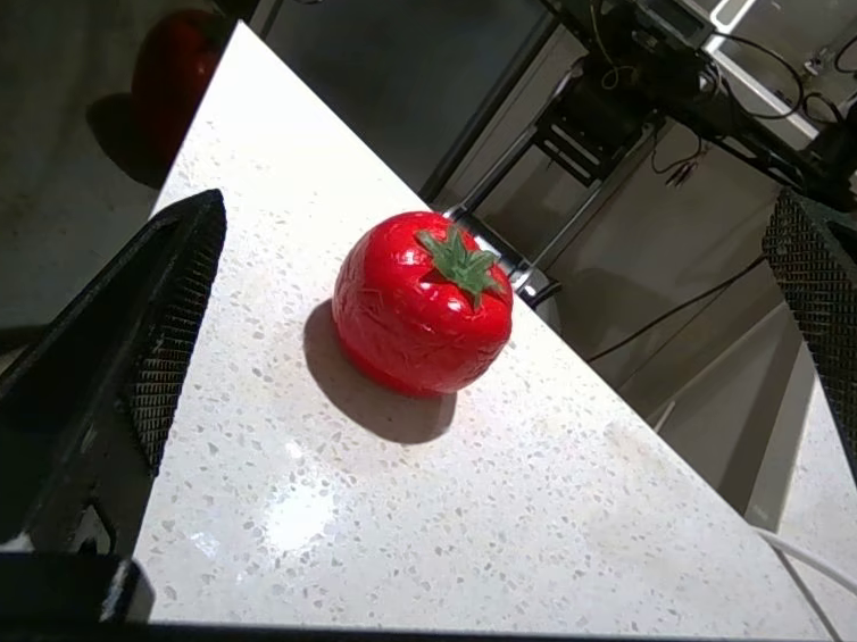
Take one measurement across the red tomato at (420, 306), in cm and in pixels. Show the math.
Actual size ≈ 7.3 cm
Opposite edges: (351, 249), (491, 364)
Size in the image = √((491 - 351)² + (364 - 249)²) = 181 px
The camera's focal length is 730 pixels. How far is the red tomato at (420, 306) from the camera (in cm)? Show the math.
Distance from the camera = focal length · actual size / size in the image = 730 · 7.3 / 181 = 29.4 cm
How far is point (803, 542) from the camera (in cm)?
40.0
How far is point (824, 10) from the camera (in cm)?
163.2
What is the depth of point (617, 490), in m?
0.35
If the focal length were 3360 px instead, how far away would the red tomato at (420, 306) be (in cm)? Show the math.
Distance from the camera = focal length · actual size / size in the image = 3360 · 7.3 / 181 = 135.5 cm
